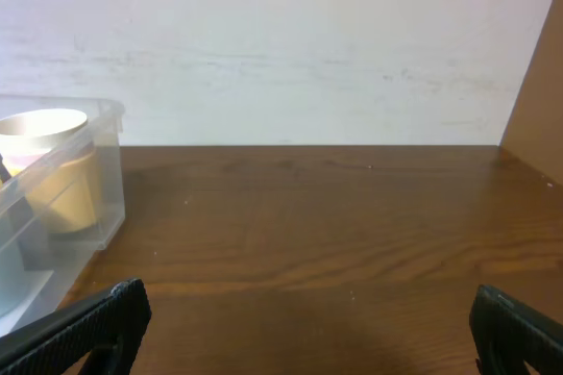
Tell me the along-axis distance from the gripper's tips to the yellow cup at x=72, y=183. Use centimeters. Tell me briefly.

Roughly 18.4 centimeters ahead of the tips.

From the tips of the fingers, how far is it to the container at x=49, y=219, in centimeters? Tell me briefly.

Around 25.5 centimeters, I'd say.

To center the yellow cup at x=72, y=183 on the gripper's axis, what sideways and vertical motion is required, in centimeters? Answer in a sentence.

Go 19.6 centimeters left and 4.4 centimeters down.

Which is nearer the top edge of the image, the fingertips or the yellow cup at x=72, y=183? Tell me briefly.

The yellow cup at x=72, y=183 is closer to the top edge than the fingertips.

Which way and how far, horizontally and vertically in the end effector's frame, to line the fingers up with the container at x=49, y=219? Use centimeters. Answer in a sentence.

Move the gripper 19.7 centimeters left and 5.9 centimeters down.

